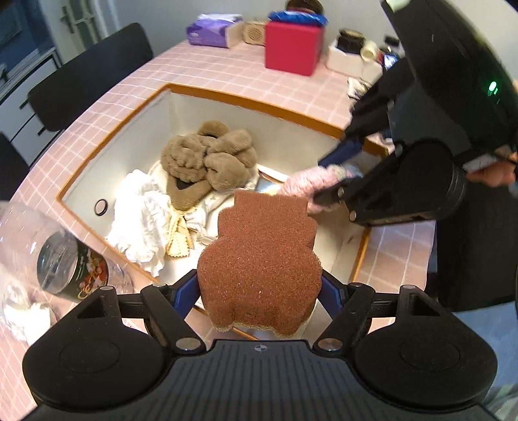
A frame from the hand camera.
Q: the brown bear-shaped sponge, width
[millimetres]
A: 69
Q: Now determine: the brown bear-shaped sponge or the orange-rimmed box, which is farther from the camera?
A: orange-rimmed box
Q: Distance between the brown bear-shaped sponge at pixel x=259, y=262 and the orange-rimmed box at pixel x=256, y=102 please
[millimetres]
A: 196
